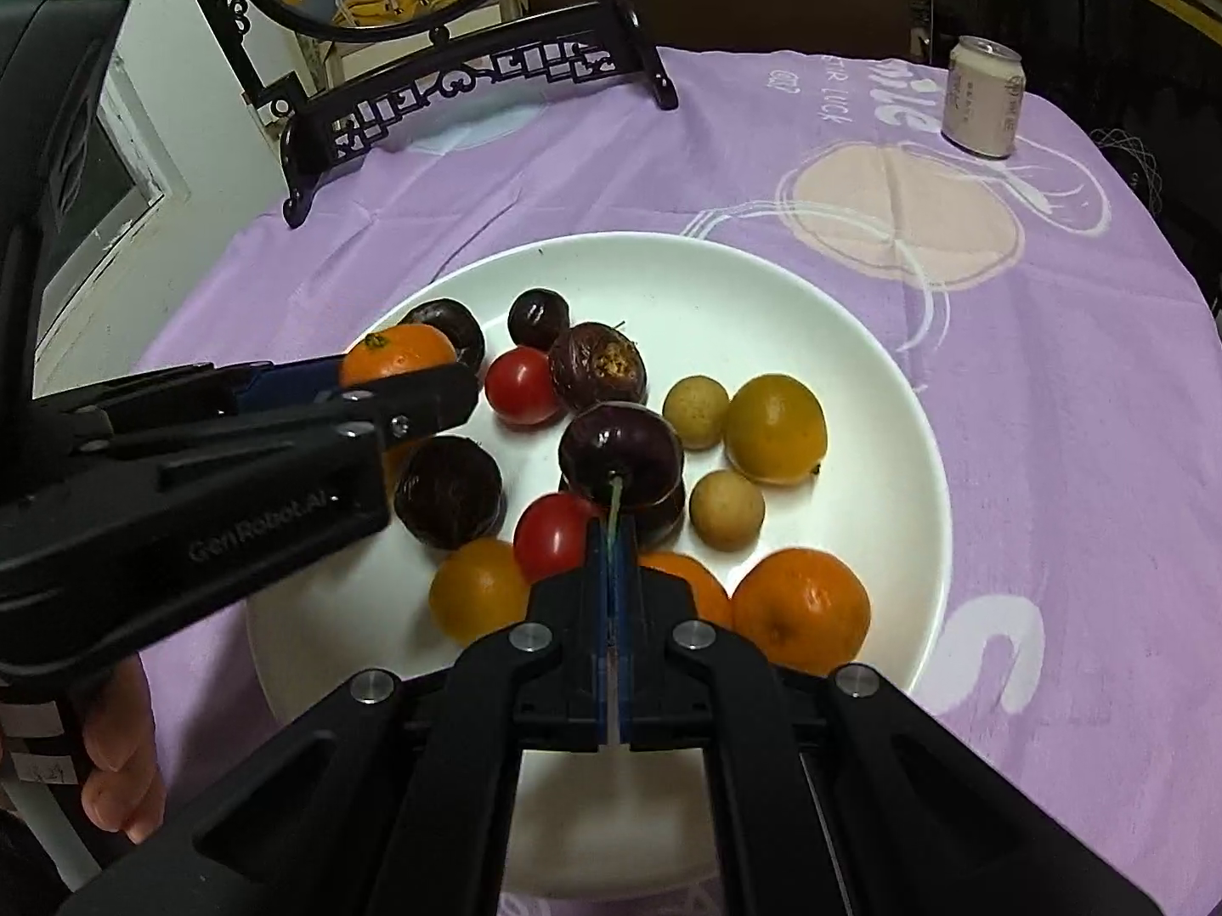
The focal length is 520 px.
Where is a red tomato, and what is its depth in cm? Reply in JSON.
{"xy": [522, 395], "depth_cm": 20.0}
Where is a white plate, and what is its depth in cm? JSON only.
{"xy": [602, 825], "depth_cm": 11.9}
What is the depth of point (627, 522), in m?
0.12
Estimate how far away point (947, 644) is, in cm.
13.6
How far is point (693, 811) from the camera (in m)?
0.12
